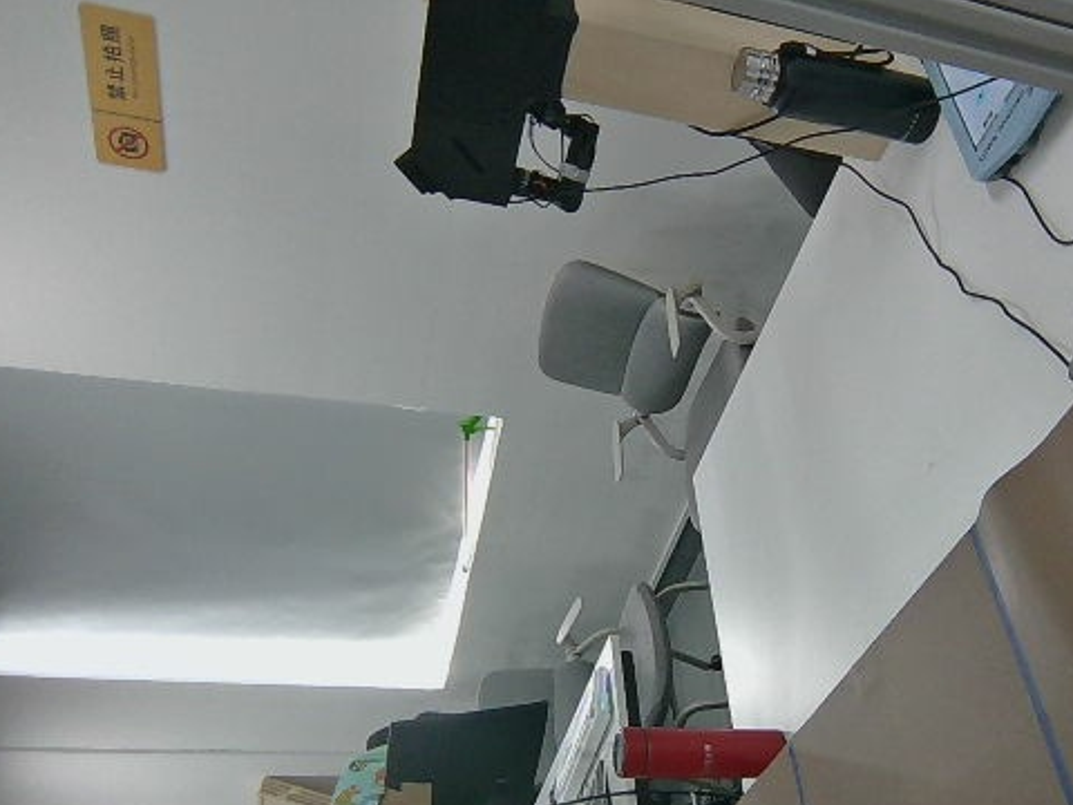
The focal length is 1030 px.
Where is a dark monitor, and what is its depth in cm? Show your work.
Location: (501, 19)
Opposite edges: (421, 67), (560, 94)
Span in the image = sqrt((560 - 421)^2 + (94 - 67)^2) = 142 px
Actual span: about 14.6 cm
Distance from the camera = focal length * actual span / span in the image = 1030 * 14.6 / 142 = 105.9 cm
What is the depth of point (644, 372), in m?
2.730
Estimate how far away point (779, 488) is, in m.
1.473
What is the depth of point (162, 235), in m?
2.695
